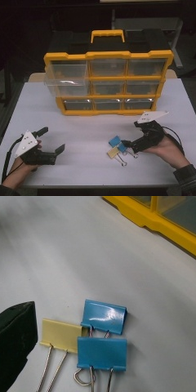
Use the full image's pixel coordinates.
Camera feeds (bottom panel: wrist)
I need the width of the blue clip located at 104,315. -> 2.7 centimeters
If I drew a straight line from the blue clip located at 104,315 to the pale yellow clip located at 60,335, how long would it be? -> 4.5 centimeters
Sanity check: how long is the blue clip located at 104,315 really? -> 4.1 centimeters
